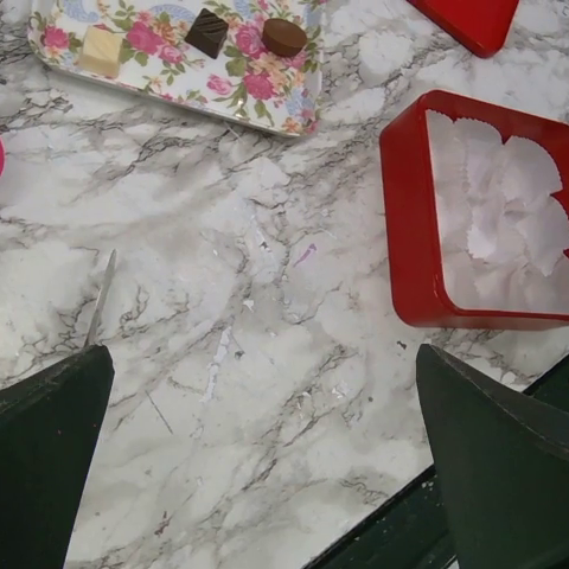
1. How far is the floral tray located at 255,88 from the end effector fingertips?
31.4 centimetres
2. Would moving the gripper 8 centimetres in its pointing direction leave it still before the red box located at 423,305? Return a boolean.
true
3. How far is the red box located at 423,305 displaced sideways from the gripper fingers?
right: 11.1 centimetres
